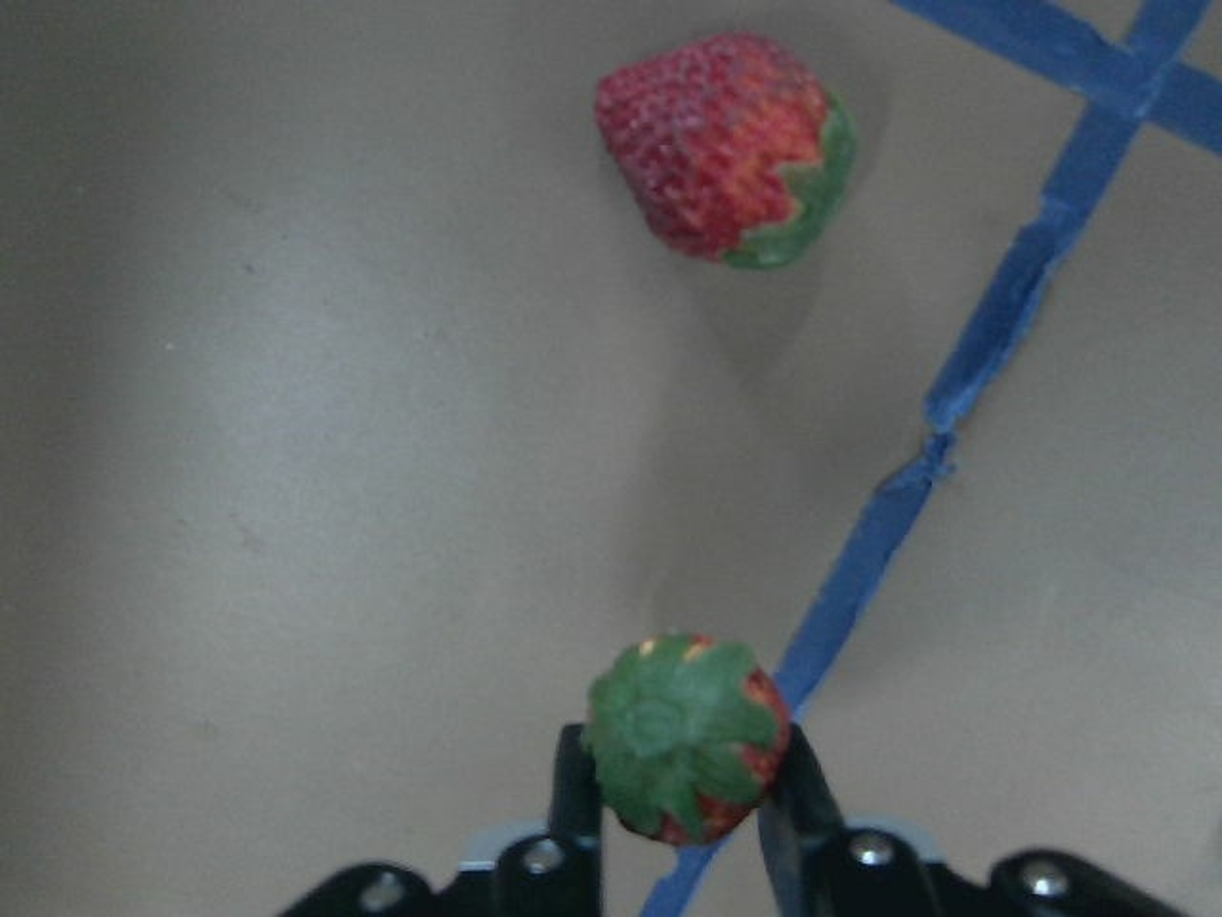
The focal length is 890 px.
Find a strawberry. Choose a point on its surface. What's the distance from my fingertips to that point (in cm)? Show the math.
Where the fingertips would meet: pixel (681, 781), depth: about 16.0 cm
Strawberry: pixel (728, 138), depth: about 11.8 cm
Forward = object depth - fingertip depth = 11.8 - 16.0 = -4.2 cm
Right of the fingertips: about 0.3 cm
Down from the fingertips: about -10.1 cm
Total distance = sqrt(forward^2 + right^2 + down^2) = sqrt((-4.2)^2 + 0.3^2 + (-10.1)^2) = 10.9 cm
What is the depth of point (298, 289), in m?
0.152
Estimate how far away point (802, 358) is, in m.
0.155
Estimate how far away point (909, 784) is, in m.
0.185
